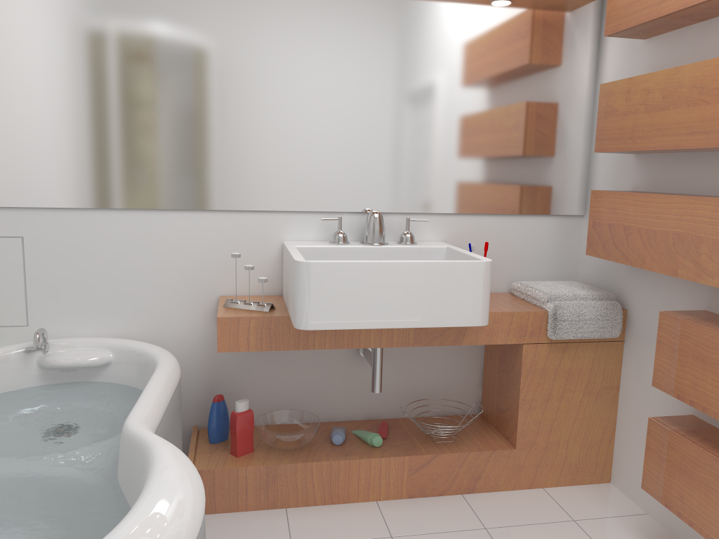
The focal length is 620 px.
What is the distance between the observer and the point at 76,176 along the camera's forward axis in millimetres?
2248

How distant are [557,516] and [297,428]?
1.01 meters

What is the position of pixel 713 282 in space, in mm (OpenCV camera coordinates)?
(983, 36, 1728)

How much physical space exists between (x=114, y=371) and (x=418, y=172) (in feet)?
4.50

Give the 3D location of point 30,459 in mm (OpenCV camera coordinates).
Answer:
(-870, 502, 1646)

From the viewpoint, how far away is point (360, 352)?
256 centimetres

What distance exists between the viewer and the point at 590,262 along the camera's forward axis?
2.62m

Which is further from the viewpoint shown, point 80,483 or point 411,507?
point 411,507

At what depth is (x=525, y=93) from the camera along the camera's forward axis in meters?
2.53

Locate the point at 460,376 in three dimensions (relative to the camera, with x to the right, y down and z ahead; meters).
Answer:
(0.44, 0.46, 2.68)

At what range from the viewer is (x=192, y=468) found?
1.22 meters

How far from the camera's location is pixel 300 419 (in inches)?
97.2

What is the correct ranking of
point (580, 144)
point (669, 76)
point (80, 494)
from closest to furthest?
point (80, 494) → point (669, 76) → point (580, 144)

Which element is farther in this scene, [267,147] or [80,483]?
[267,147]

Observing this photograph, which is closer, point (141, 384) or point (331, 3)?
point (141, 384)

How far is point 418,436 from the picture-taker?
97.3 inches

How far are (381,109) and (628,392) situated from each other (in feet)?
4.73

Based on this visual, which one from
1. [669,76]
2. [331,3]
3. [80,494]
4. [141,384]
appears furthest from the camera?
[331,3]

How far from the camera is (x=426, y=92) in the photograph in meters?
2.45

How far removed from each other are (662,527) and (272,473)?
1.38m

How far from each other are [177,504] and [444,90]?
6.23 ft

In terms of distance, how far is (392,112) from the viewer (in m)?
2.43

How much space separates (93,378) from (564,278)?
76.1 inches
